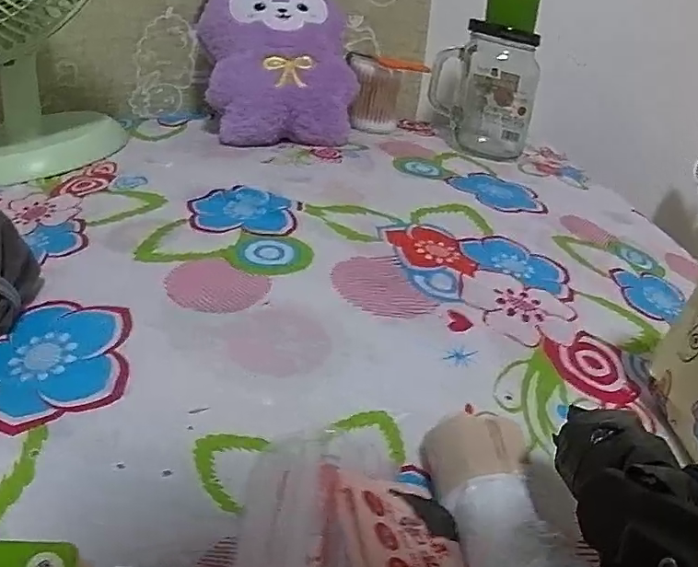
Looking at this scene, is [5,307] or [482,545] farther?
[5,307]

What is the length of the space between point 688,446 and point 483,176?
33.2cm

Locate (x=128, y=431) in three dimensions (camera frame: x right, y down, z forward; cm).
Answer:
(-7.9, 5.1, 18.8)

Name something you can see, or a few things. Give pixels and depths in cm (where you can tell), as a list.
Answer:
- purple plush toy [279, 59]: 47.6 cm
- glass jar [495, 86]
- pale roll [495, 510]: 15.3 cm

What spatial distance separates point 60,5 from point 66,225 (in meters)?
0.176

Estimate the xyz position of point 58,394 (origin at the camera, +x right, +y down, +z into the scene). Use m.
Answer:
(-0.114, 0.039, 0.200)

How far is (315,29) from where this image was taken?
0.493 meters

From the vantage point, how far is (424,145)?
0.557 m

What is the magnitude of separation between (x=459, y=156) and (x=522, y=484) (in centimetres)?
42.9

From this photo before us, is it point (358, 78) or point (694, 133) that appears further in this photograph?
point (694, 133)

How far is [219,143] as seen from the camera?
49.9 centimetres

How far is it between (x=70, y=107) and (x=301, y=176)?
0.310m

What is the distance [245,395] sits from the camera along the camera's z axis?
0.212 metres

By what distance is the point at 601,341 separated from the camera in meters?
0.285

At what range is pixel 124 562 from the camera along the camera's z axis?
14.1 cm

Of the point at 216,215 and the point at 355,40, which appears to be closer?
the point at 216,215

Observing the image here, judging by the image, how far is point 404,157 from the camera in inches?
20.15

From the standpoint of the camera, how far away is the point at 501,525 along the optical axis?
0.149 metres
